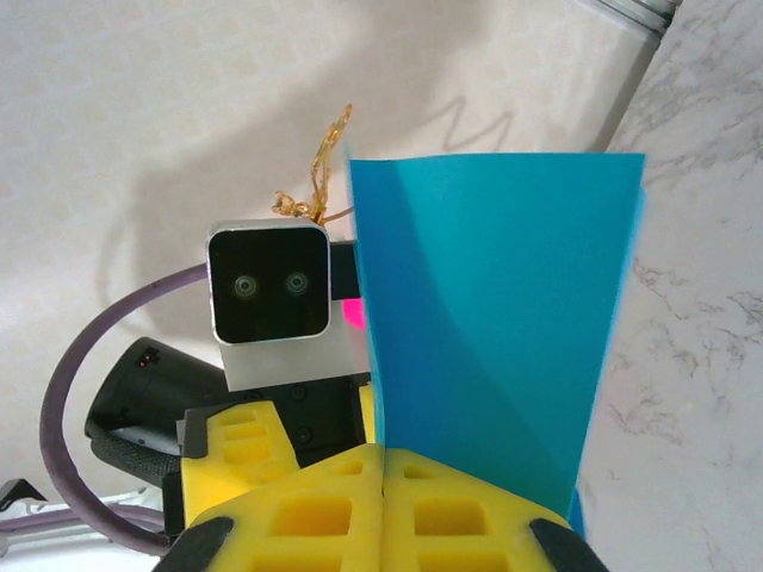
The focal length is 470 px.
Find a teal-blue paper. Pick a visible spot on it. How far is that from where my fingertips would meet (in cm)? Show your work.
Where the fingertips would meet: at (384, 470), depth: about 9.3 cm
Teal-blue paper: at (494, 256), depth: about 8.9 cm
Forward = object depth - fingertip depth = 8.9 - 9.3 = -0.4 cm
Right of the fingertips: about 2.1 cm
Down from the fingertips: about -4.2 cm
Distance = sqrt(forward^2 + right^2 + down^2) = sqrt((-0.4)^2 + 2.1^2 + (-4.2)^2) = 4.7 cm
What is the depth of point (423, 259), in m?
0.09
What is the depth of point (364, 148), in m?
0.63
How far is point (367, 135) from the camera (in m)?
0.62
